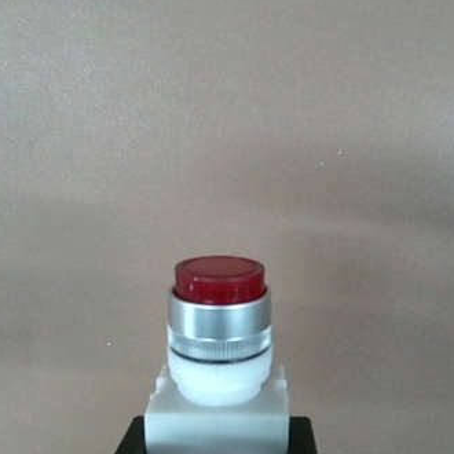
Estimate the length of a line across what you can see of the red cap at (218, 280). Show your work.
True size ≈ 2.2 cm
Edges: (176, 280), (263, 280)
Size in pixels = 263 - 176 = 87 px
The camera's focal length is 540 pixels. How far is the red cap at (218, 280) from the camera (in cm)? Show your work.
Depth = focal length * true size / size in pixels = 540 * 2.2 / 87 = 13.7 cm
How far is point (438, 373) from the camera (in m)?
0.277
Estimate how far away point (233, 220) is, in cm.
25.5
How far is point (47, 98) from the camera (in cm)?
24.0
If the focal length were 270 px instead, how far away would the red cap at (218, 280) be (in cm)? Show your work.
Depth = focal length * true size / size in pixels = 270 * 2.2 / 87 = 6.8 cm
